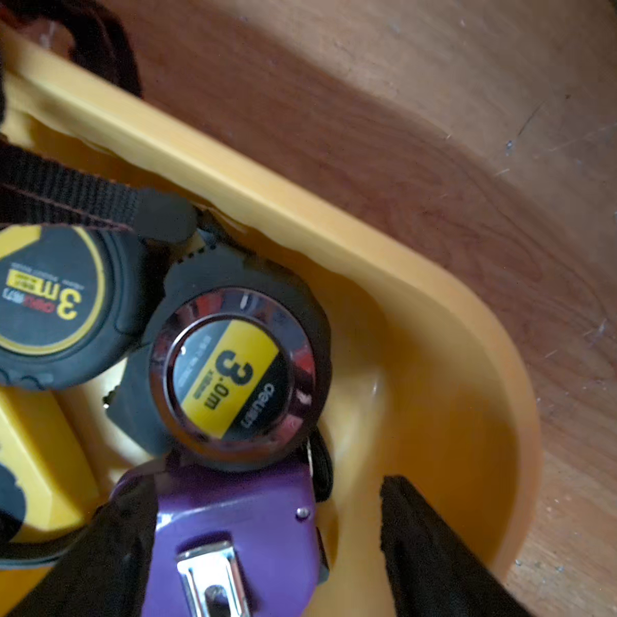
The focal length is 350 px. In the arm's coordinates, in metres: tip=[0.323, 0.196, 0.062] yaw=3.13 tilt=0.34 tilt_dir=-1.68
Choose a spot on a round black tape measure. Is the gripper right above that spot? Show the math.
Round black tape measure: pixel (221, 391)
Where the gripper would land: (275, 469)
Offset right in the picture ~ -0.015 m
Offset up in the picture ~ 0.026 m
Picture right, in the arm's axes = (cos(yaw), sin(yaw)) = (cos(3.13), sin(3.13)) = (-1.000, 0.012)
Picture up, in the arm's axes = (-sin(yaw), cos(yaw)) = (-0.012, -1.000)
Move = offset right * picture right + offset up * picture up = -0.015 * (-1.000, 0.012) + 0.026 * (-0.012, -1.000) = (0.015, -0.026) m
Goal = tip + move = (0.323, 0.196) + (0.015, -0.026) = (0.338, 0.170) m
Length of the move = sqrt(0.015**2 + (-0.026)**2) = 0.030 m
Lined up (within 0.02 m)? 0.030 >= 0.02, so no
